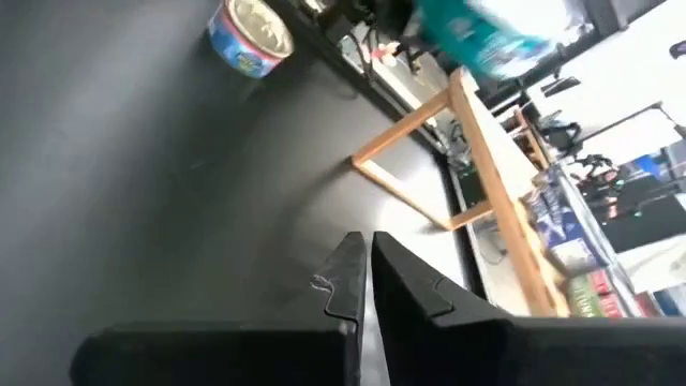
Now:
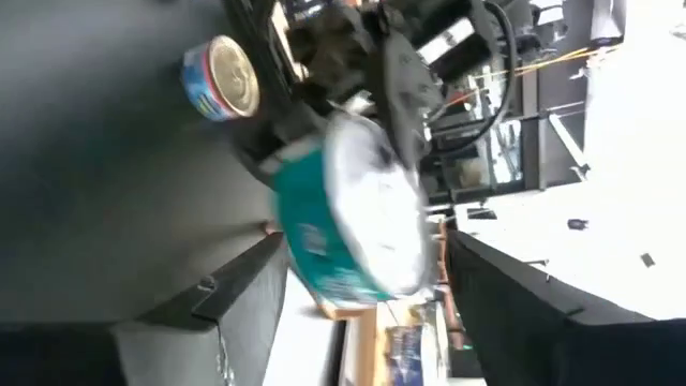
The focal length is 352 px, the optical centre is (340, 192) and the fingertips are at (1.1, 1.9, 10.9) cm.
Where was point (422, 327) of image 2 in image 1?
[559, 181]
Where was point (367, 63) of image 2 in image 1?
out of view
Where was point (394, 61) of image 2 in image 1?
out of view
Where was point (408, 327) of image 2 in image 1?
[541, 188]
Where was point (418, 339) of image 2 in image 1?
[561, 191]
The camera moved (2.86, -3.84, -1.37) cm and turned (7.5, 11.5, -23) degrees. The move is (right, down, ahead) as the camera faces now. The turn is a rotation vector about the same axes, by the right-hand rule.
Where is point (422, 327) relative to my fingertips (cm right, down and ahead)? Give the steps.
In image 1: (559, 181)
Lens distortion: small
With the camera's turn undone = (559, 181) rotated by (-7.5, -11.5, 23) degrees = (455, 292)
Shift in y = 292 - 327 = -35 px
Pixels from centre = 292 - 192 = 100 px
Depth = (focal length × move down - pixels from centre × move ahead) / shift = (352 × (-3.84) - 100 × (-1.37)) / (-35) = (-1351.68 - (-137)) / (-35) = -1214.68 / (-35) = 34.7 cm
Right of the camera = (x - centre x) × depth / focal length = (422 - 340) × 34.7 / 352 = 8.1 cm
Down from the camera = (y - centre y) × depth / focal length = (327 - 192) × 34.7 / 352 = 13.3 cm
From the fingertips = (right, down, depth) - fingertips = (8.1, 13.3, 34.7) - (1.1, 1.9, 10.9) = (7.0, 11.4, 23.8) cm
Between the fingers? no
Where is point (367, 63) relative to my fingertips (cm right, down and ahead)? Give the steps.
In image 1: out of view, so can't triangulate
Estimated depth ≈ 19.5 cm
Right of the camera = (x - centre x) × depth / focal length = (367 - 340) × 19.5 / 352 = 1.5 cm
Down from the camera = (y - centre y) × depth / focal length = (63 - 192) × 19.5 / 352 = -7.1 cm
From the fingertips = (right, down, depth) - fingertips = (1.5, -7.1, 19.5) - (1.1, 1.9, 10.9) = (0.4, -9.0, 8.6) cm
Between the fingers? no
